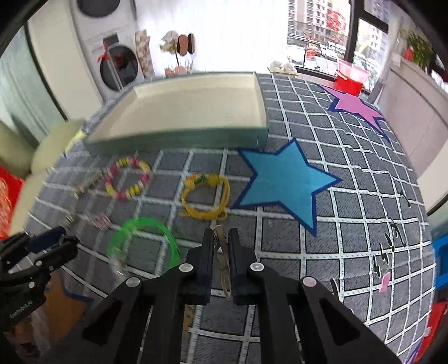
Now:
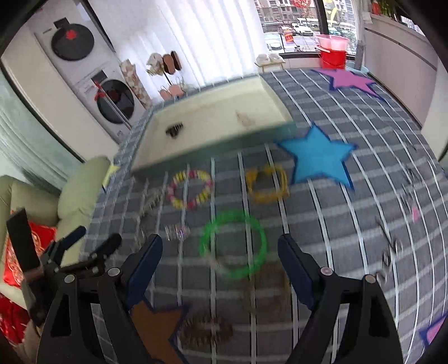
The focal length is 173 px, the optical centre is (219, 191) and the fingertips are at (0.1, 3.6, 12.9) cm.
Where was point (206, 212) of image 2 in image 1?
[129, 211]
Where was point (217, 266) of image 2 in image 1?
[118, 274]
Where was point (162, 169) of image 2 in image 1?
[113, 148]
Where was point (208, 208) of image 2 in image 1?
[134, 206]
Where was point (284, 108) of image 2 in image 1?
[263, 112]
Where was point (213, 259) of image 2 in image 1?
[118, 264]
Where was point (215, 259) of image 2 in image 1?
[121, 265]
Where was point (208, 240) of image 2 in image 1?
[121, 242]
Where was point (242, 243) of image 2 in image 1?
[153, 258]
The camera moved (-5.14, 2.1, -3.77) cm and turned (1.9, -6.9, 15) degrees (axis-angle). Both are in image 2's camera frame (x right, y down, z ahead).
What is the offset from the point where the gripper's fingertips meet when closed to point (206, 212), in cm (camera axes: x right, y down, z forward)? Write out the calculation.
Same point in image 1: (129, 211)
Lens distortion: too large to triangulate
Estimated depth ≈ 22.3 cm
Right of the camera = (x - centre x) × depth / focal length = (206 - 219) × 22.3 / 173 = -1.7 cm
Down from the camera = (y - centre y) × depth / focal length = (212 - 191) × 22.3 / 173 = 2.7 cm
From the fingertips = (right, down, depth) - fingertips = (-1.7, 2.7, 22.3) - (0.1, 3.6, 12.9) = (-1.8, -0.9, 9.4) cm
Between the fingers? no
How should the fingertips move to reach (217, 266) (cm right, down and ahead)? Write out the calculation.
Same point in image 1: (118, 274)
Lens distortion: too large to triangulate
Estimated depth ≈ 16.8 cm
Right of the camera ≈ -0.1 cm
Down from the camera ≈ 7.9 cm
From the fingertips = (right, down, depth) - fingertips = (-0.1, 7.9, 16.8) - (0.1, 3.6, 12.9) = (-0.2, 4.3, 3.9) cm
Between the fingers? no
